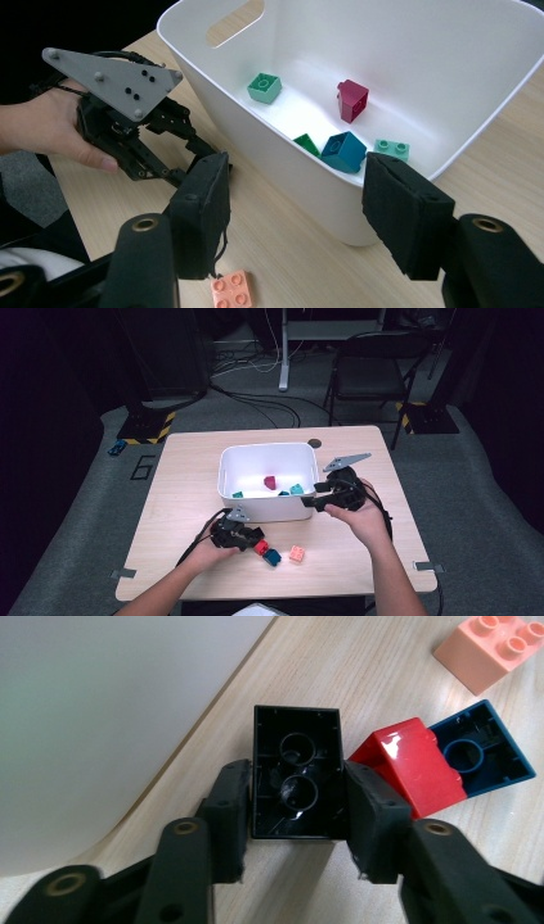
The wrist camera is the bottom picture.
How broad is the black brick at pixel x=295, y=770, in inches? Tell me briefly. 1.2 inches, roughly.
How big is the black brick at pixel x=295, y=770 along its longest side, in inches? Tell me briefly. Somewhere around 1.7 inches.
